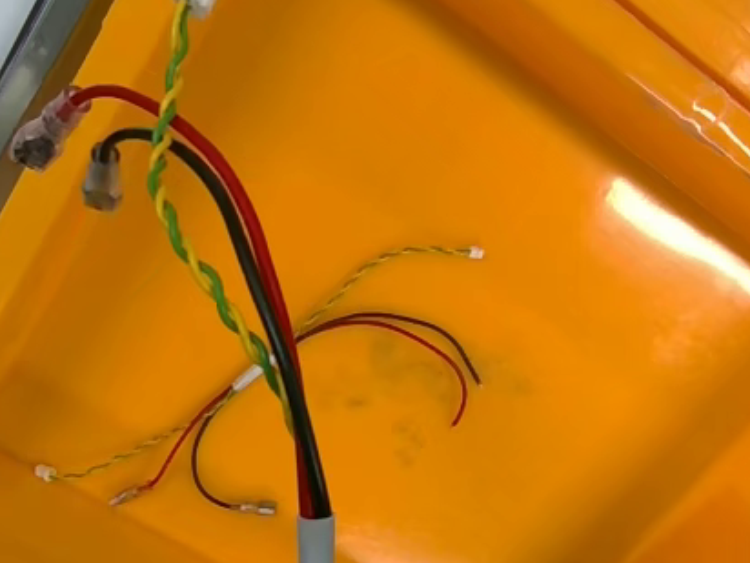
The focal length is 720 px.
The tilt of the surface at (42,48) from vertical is 78°.
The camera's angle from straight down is 18°.
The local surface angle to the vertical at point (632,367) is 89°.
